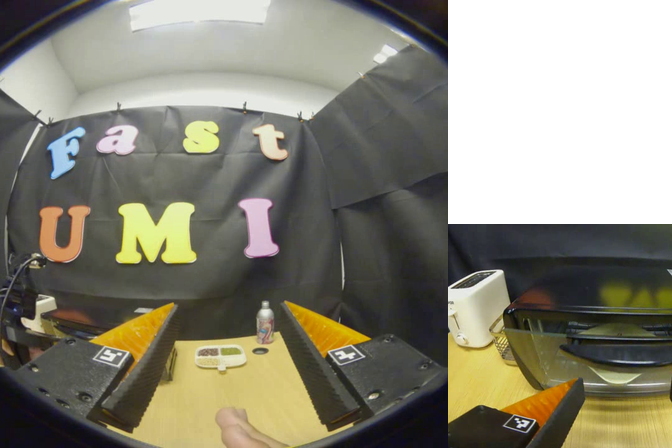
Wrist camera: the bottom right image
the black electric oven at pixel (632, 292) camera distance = 8.2 inches
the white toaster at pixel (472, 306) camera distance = 14.5 inches
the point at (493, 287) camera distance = 17.1 inches
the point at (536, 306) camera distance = 7.9 inches
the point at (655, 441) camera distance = 7.9 inches
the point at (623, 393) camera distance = 10.4 inches
